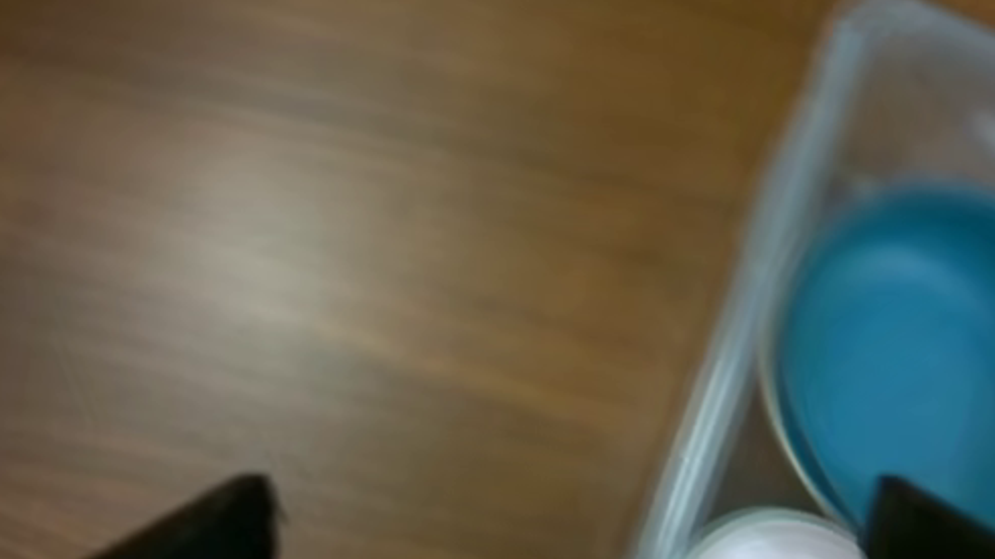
Input: Along the gripper's pointing direction, how far is the fingertip plane from the dark blue bowl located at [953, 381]? A rough figure will do.
Output: ~24 centimeters
Input: Determine if the dark blue bowl is positioned left of the end effector.
Output: no
